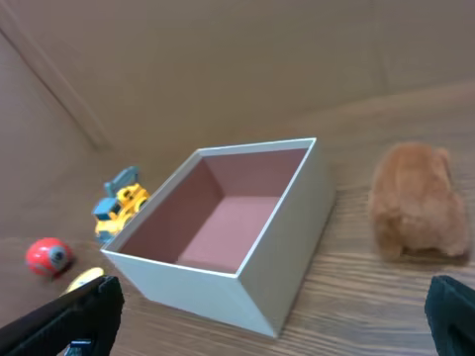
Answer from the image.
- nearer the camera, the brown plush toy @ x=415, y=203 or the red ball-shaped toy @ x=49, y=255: the brown plush toy
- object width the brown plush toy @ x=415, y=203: 8 centimetres
